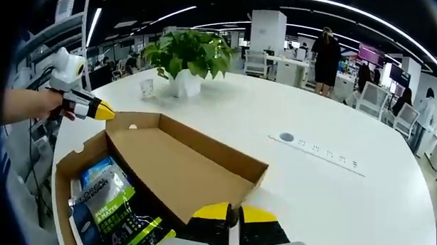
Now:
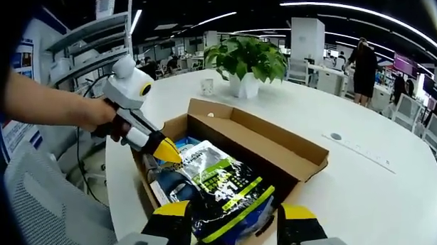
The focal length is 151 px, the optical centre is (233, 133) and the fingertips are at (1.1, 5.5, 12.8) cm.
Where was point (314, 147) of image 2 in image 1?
[249, 161]
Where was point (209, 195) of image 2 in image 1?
[107, 238]
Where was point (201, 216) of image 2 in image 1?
out of view
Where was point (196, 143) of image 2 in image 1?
[107, 168]
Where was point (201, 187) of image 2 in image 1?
[100, 227]
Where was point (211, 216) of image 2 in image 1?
out of view
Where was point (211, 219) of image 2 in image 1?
out of view
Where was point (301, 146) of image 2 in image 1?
[234, 160]
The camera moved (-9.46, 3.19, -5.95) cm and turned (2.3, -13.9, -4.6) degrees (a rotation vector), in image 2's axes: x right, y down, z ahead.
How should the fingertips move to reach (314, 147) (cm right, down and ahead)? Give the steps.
Same point in image 1: (249, 161)
Lens distortion: too large to triangulate
Estimated depth: about 29.3 cm
Right of the camera: about 17.5 cm
Down from the camera: about 3.0 cm
Offset = (right, down, depth) - fingertips = (17.5, 3.0, 29.3) - (1.1, 5.5, 12.8) = (16.4, -2.5, 16.5) cm
Between the fingers? no
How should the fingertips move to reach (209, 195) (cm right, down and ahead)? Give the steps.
Same point in image 1: (107, 238)
Lens distortion: too large to triangulate
Estimated depth: about 17.8 cm
Right of the camera: about -3.0 cm
Down from the camera: about 7.9 cm
Offset = (right, down, depth) - fingertips = (-3.0, 7.9, 17.8) - (1.1, 5.5, 12.8) = (-4.1, 2.4, 5.0) cm
Between the fingers? no
